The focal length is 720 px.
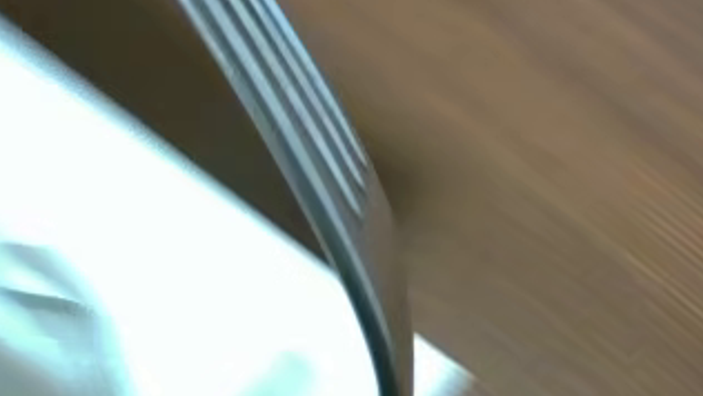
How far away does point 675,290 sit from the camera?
247 mm

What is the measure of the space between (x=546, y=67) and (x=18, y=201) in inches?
7.01

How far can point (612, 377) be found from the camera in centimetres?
24.5

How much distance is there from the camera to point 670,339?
0.247 meters

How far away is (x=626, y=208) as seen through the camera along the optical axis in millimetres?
247

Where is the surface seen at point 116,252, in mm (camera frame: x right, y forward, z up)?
(-76, 232, -18)

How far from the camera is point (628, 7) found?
24.8cm

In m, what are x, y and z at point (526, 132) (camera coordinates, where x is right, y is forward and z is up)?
(0.058, 0.245, 0.022)

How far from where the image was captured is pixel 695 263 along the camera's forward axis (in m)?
0.248

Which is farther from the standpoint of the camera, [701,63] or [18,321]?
[701,63]

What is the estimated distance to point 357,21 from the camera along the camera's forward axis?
242 millimetres

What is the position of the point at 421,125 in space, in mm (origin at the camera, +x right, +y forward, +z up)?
(23, 243, 24)

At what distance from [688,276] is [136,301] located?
18.6cm

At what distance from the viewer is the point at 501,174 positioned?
0.245 metres

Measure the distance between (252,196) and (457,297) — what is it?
0.250 ft

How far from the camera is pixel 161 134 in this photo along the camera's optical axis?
0.236m

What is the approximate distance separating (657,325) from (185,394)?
161mm

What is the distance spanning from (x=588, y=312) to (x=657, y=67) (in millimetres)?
86

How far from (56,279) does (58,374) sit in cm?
3.1
